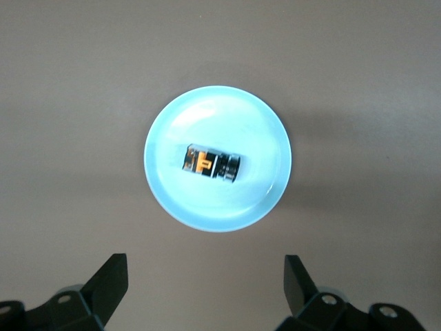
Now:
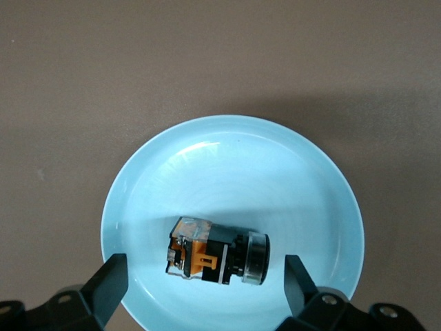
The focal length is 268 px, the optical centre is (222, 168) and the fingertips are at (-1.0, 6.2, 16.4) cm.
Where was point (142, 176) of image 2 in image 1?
[171, 117]
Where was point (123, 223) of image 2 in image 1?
[157, 144]
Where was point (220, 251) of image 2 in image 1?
[213, 159]
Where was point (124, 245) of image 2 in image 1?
[156, 156]
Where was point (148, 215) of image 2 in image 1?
[172, 141]
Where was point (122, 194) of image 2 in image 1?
[158, 127]
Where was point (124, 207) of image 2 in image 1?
[159, 135]
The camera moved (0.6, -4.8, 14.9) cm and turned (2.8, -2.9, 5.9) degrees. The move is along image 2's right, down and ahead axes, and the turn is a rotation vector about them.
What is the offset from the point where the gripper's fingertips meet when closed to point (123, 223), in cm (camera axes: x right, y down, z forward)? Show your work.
Same point in image 1: (157, 144)
Lens distortion: small
Corrected for the turn = (157, 144) rotated by (-2.8, 2.9, -5.9) degrees = (170, 163)
Shift in y = 163 - 223 = -60 px
Pixels from centre = 163 - 168 = -5 px
Depth = (focal length × move down - pixels from centre × move ahead) / shift = (268 × (-4.8) - (-5) × 14.9) / (-60) = (-1286.4 - (-74.5)) / (-60) = -1211.9 / (-60) = 20.2 cm
Right of the camera = (x - centre x) × depth / focal length = (123 - 222) × 20.2 / 268 = -7.5 cm
Down from the camera = (y - centre y) × depth / focal length = (223 - 168) × 20.2 / 268 = 4.1 cm
Offset = (right, down, depth) - fingertips = (-7.5, 4.1, 20.2) - (-1.0, 6.2, 16.4) = (-6.5, -2.1, 3.8) cm
If I closed now, would that point be between the fingertips? no
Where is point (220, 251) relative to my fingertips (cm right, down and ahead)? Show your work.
Same point in image 1: (213, 159)
Lens distortion: small
Corrected for the turn = (213, 159) rotated by (-2.8, 2.9, -5.9) degrees = (226, 172)
Shift in y = 172 - 251 = -79 px
Pixels from centre = 172 - 168 = 4 px
Depth = (focal length × move down - pixels from centre × move ahead) / shift = (268 × (-4.8) - 4 × 14.9) / (-79) = (-1286.4 - 59.6) / (-79) = -1346 / (-79) = 17.0 cm
Right of the camera = (x - centre x) × depth / focal length = (220 - 222) × 17.0 / 268 = -0.1 cm
Down from the camera = (y - centre y) × depth / focal length = (251 - 168) × 17.0 / 268 = 5.3 cm
Offset = (right, down, depth) - fingertips = (-0.1, 5.3, 17.0) - (-1.0, 6.2, 16.4) = (0.9, -0.9, 0.6) cm
If I closed now, would that point be between the fingertips? maybe
